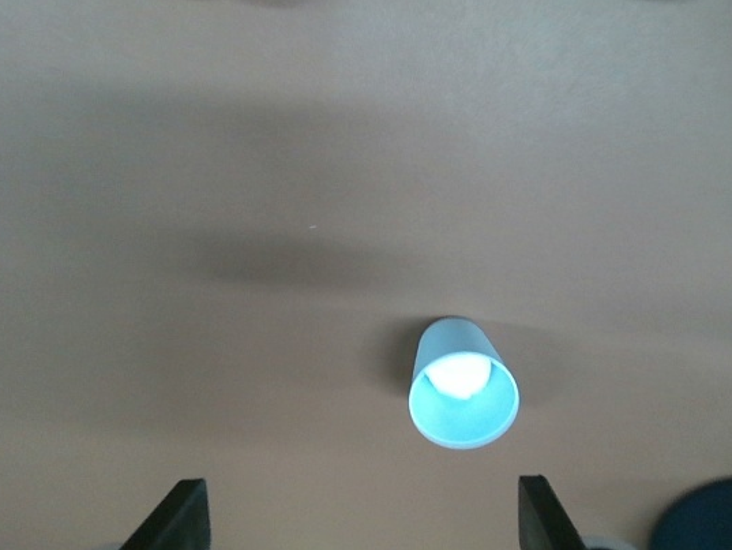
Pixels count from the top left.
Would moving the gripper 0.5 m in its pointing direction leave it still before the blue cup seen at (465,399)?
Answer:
no
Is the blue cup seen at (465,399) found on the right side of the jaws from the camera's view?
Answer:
yes
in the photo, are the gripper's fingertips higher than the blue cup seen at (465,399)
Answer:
no
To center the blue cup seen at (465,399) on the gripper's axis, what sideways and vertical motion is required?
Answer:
right by 0.065 m, then down by 0.055 m
